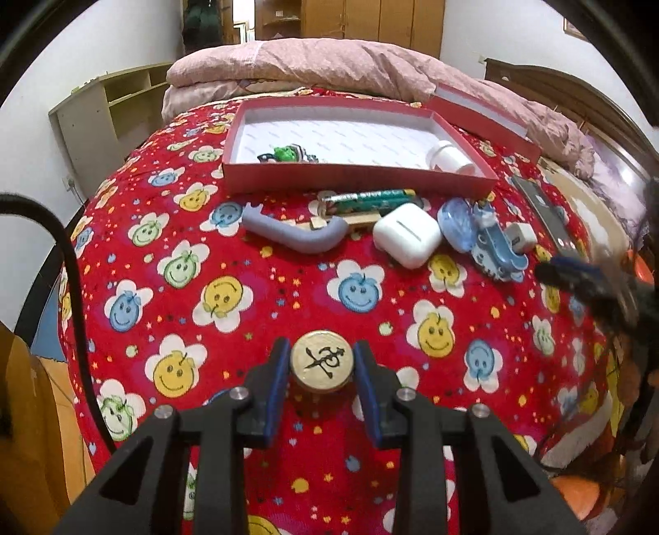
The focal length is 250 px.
estimated depth of the point at column 239, row 179 ... 0.188 m
distance from the point at column 108, row 294 to the point at column 242, row 265 ... 0.109 m
range to the point at column 108, row 294 ... 0.139 m
the point at column 480, row 234 z-depth ... 0.192 m
the point at column 274, row 401 camera distance ... 0.079 m
